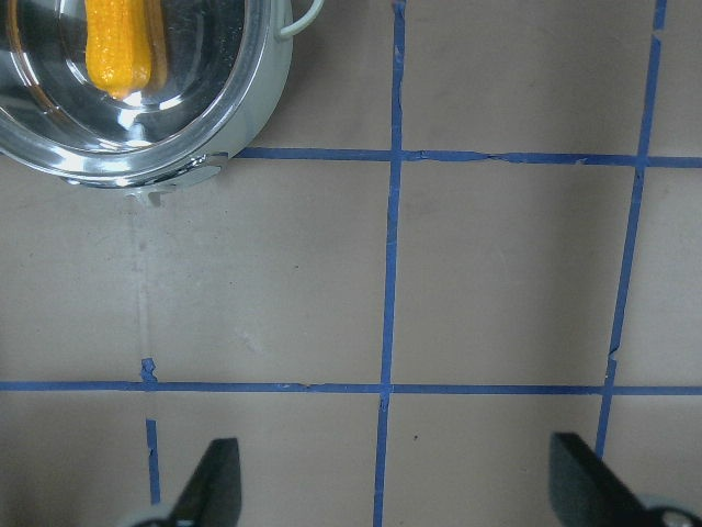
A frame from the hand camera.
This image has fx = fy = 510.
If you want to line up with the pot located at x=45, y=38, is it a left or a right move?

left

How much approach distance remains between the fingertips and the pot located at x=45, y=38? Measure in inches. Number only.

10.4

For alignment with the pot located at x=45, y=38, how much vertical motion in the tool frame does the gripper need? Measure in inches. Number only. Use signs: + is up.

8.4

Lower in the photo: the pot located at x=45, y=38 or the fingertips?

the fingertips

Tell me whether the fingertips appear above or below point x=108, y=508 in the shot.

above

